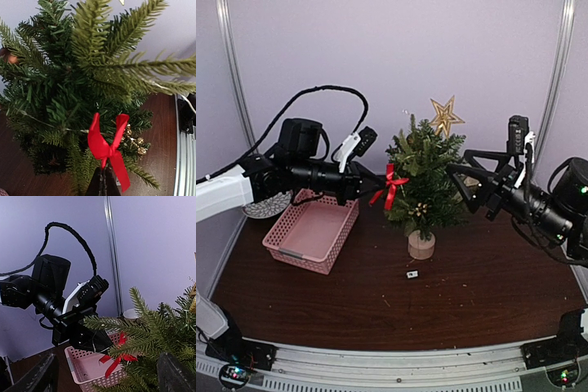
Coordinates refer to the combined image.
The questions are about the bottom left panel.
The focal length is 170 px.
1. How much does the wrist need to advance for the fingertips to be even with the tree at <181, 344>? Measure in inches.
2.8 in
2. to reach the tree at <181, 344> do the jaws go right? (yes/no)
yes
